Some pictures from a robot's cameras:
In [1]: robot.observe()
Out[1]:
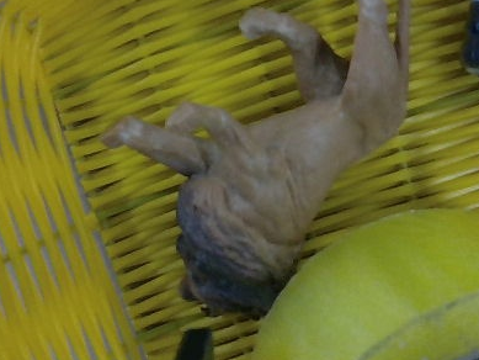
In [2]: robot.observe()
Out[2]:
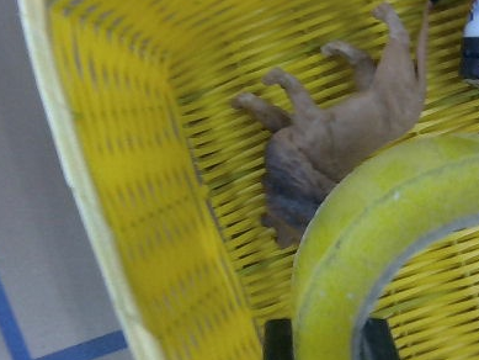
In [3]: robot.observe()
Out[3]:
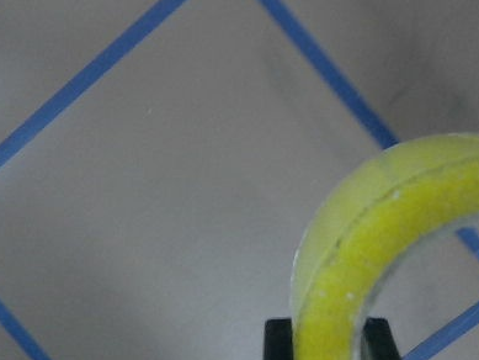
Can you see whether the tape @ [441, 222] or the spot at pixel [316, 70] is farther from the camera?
spot at pixel [316, 70]
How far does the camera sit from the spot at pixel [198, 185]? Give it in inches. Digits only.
13
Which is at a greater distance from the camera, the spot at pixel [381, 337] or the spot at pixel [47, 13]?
spot at pixel [47, 13]
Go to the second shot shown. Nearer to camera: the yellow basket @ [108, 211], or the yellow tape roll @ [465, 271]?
yellow basket
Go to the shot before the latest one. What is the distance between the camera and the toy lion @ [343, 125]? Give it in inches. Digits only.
9
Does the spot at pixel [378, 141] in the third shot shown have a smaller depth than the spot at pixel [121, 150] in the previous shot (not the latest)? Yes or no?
No.
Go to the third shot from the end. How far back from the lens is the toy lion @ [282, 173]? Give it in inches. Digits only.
6
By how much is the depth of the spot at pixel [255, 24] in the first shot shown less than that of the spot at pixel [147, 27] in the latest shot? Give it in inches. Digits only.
6
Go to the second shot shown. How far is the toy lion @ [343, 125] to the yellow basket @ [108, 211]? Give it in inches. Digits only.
4
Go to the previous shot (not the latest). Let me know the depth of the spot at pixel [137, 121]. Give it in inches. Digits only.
10
